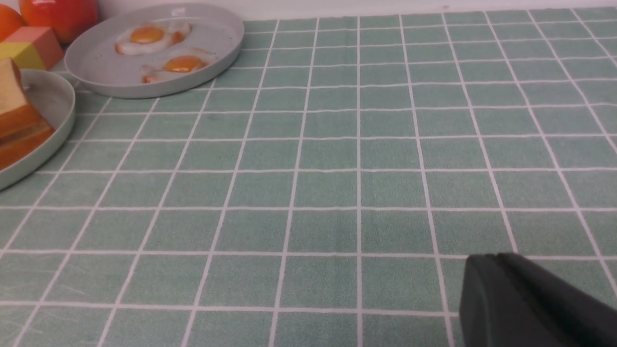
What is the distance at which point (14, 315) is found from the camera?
0.889ft

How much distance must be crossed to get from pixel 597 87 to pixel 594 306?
1.281ft

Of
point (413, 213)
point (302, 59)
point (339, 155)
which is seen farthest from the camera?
point (302, 59)

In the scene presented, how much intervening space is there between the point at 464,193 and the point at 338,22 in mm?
302

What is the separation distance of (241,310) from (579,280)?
196 mm

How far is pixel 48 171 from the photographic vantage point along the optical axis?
0.371m

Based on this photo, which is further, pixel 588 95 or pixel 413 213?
pixel 588 95

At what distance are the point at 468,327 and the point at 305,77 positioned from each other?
0.376 metres

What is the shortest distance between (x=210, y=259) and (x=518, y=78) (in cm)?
32.2

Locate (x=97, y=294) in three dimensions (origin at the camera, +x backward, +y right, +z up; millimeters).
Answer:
(-278, -129, -74)

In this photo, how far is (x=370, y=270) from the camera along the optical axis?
10.79 inches

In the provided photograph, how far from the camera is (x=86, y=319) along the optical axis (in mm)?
265

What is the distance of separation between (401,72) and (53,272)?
33.9cm

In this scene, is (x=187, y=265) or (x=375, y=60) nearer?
(x=187, y=265)

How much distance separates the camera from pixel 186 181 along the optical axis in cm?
34.8

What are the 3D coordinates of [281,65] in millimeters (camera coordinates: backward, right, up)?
(-473, -28, 113)

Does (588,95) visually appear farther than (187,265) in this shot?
Yes

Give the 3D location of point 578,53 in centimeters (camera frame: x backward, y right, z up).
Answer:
(-44.4, 26.7, 11.9)

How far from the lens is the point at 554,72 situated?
0.423m

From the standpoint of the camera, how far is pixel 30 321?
26.7cm

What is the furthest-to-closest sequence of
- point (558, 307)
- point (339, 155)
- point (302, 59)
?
point (302, 59) → point (339, 155) → point (558, 307)

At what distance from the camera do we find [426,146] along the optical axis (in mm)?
357

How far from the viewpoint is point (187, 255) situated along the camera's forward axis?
0.967 ft
